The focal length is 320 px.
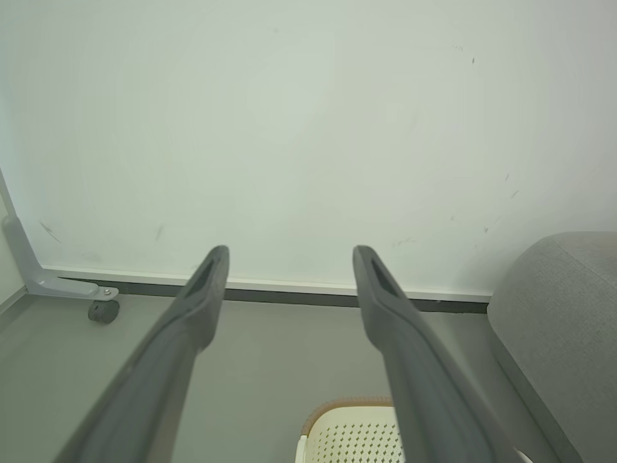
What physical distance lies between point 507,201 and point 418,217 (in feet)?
0.653

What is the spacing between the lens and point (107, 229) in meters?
0.684

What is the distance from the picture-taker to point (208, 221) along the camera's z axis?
69.1cm

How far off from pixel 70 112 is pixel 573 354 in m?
0.980

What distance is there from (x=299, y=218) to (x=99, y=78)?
1.540ft

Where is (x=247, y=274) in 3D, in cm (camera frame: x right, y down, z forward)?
(-14.9, 10.8, 76.2)

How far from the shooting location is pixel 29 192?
0.631m

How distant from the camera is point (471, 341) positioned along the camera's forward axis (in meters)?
0.762

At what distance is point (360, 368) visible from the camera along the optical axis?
26.36 inches

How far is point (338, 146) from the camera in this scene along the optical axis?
2.087 ft

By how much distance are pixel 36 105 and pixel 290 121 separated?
1.621 ft

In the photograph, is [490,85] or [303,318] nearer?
[490,85]

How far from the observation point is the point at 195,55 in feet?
1.794

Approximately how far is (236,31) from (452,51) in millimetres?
383

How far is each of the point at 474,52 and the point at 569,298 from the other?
0.455 metres

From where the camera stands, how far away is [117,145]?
0.605 m

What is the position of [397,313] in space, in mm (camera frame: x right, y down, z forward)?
(26, 24, 90)

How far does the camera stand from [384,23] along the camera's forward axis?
54.5 centimetres

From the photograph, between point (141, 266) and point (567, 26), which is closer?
point (567, 26)

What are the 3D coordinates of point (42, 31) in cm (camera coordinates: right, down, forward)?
(-46.7, -35.5, 50.7)
